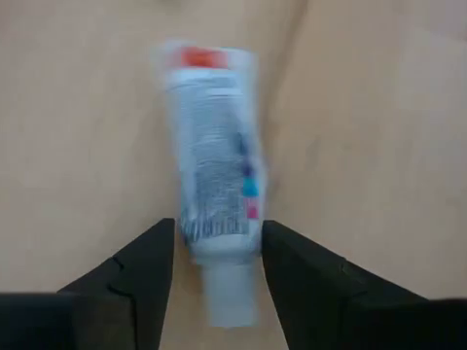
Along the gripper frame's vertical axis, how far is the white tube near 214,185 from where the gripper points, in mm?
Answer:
up: 18 mm
